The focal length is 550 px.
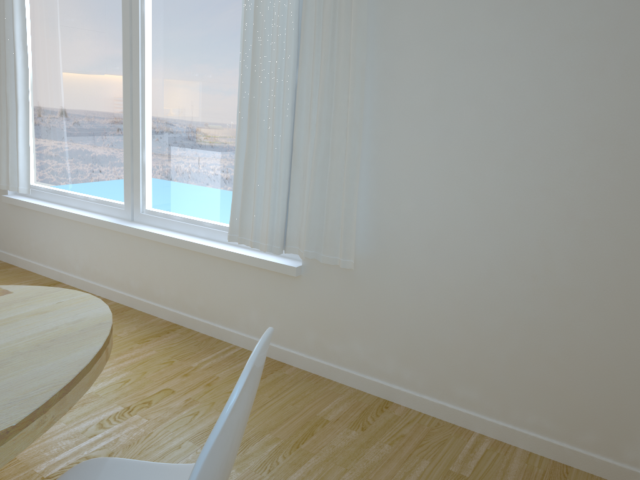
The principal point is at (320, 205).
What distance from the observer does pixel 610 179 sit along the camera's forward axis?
197 cm

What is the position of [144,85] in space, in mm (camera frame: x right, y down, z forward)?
(-1061, -725, 3348)

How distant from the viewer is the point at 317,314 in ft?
9.03

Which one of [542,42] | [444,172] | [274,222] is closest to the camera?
[542,42]

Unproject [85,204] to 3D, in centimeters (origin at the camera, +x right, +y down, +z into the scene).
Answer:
(-160, -1, 378)

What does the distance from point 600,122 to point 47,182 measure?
12.0 feet

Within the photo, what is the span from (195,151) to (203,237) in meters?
0.50

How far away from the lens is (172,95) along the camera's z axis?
325 centimetres

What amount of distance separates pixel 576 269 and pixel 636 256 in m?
0.20

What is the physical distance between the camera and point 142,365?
2.79 metres

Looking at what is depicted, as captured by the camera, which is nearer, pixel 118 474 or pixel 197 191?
pixel 118 474

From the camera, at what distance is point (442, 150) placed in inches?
90.4

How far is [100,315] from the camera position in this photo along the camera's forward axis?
154 cm

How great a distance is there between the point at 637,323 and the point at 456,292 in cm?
67

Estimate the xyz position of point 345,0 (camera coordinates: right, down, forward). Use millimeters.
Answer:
(112, -883, 2386)

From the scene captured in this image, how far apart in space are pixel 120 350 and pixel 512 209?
211 centimetres

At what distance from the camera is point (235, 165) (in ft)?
9.20

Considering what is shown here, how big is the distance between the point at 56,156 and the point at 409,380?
294cm

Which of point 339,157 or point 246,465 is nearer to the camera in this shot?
point 246,465

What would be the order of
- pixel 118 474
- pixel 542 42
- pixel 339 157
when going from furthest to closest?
1. pixel 339 157
2. pixel 542 42
3. pixel 118 474

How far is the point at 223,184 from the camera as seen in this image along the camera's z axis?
10.2 ft

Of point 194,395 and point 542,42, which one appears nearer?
point 542,42

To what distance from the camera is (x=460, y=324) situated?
2.35 meters
